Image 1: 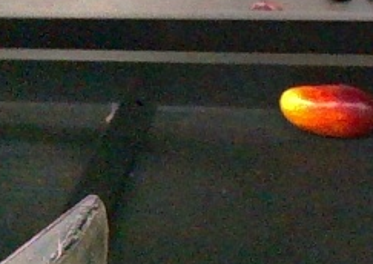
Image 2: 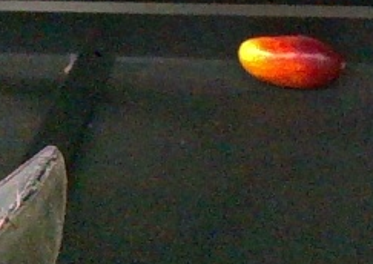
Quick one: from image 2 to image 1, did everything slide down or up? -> Down
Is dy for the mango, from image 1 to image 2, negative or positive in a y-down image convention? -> Negative
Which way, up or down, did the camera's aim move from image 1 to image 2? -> Down
